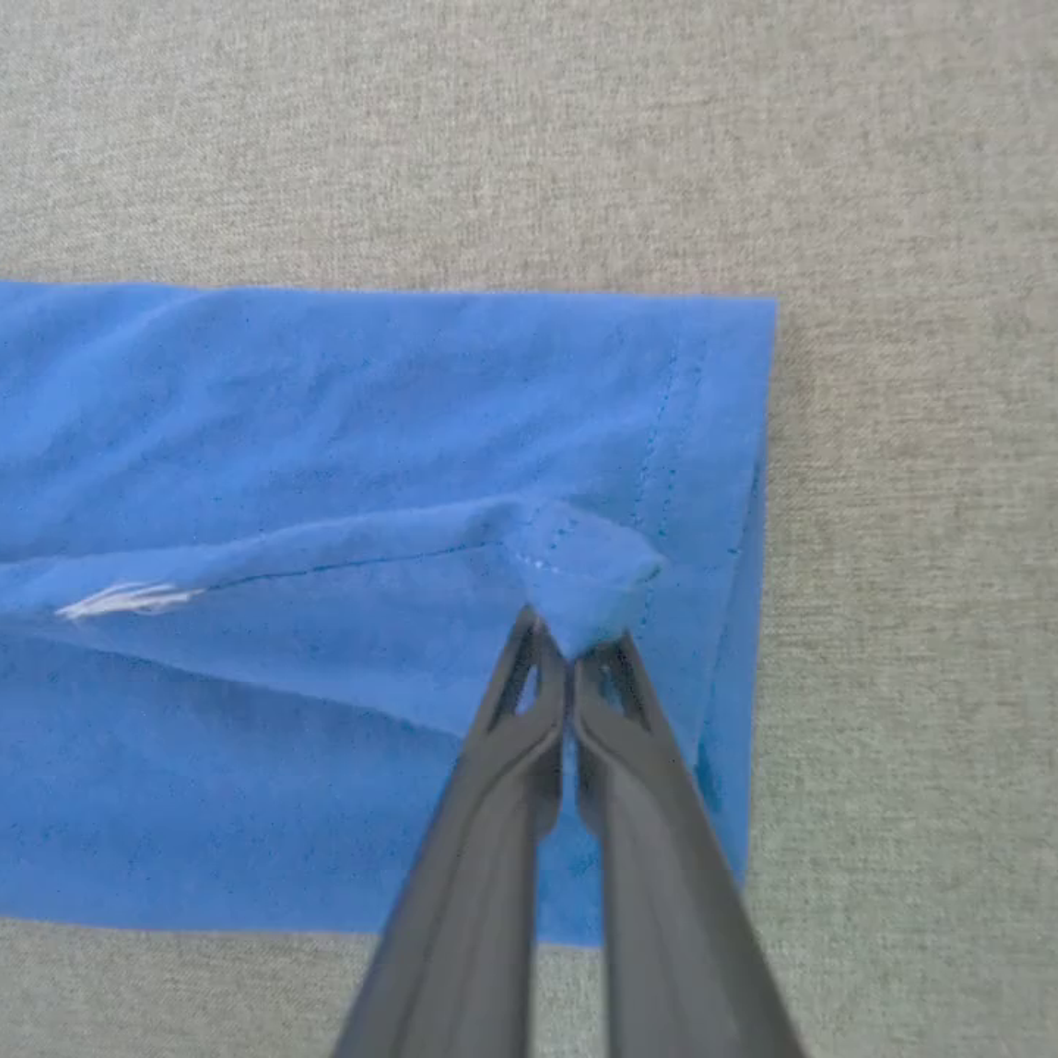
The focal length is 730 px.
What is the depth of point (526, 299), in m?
0.145
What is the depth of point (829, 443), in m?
0.140
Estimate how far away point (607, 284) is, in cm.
14.9
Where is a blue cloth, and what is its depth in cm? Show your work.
Pixel: (100, 545)
Opposite edges: (180, 927), (203, 291)
Apparent size = √((203 - 180)² + (927 - 291)²) = 636 px
Real size ≈ 13.4 cm
Depth = focal length · real size / apparent size = 730 · 13.4 / 636 = 15.4 cm
